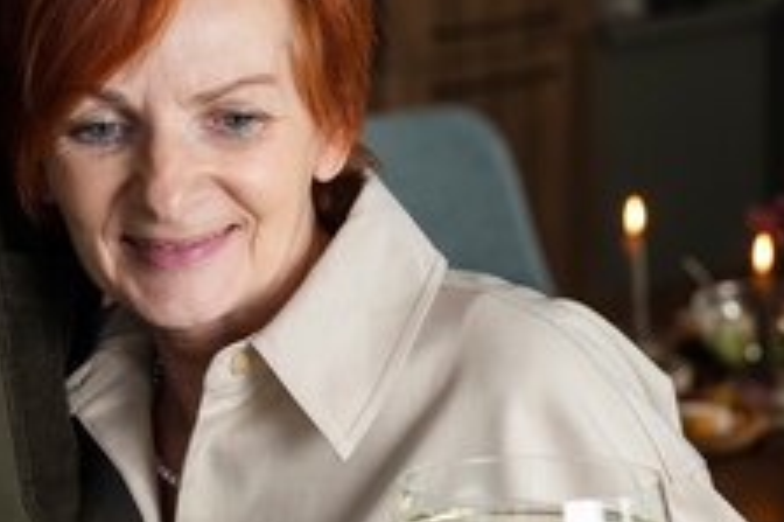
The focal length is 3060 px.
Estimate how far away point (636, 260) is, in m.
3.383
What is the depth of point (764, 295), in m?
3.300
